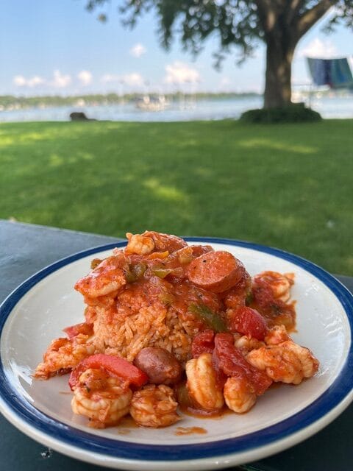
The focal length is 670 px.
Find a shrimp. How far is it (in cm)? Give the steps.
Pixel: (284, 362)
Opposite edges: (246, 356), (318, 366)
Size in pixels = sqrt((318 - 246)^2 + (366 - 356)^2) = 73 px
True size: about 4.3 cm
Depth = focal length * true size / size in pixels = 670 * 4.3 / 73 = 39.5 cm
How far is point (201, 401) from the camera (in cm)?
39.5
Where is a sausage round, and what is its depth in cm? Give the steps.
Pixel: (215, 271)
Opposite edges: (187, 272), (244, 269)
Size in pixels = sqrt((244 - 187)^2 + (272 - 269)^2) = 57 px
True size: about 3.9 cm
Depth = focal length * true size / size in pixels = 670 * 3.9 / 57 = 45.8 cm
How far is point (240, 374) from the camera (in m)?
0.40
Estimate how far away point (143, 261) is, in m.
0.47
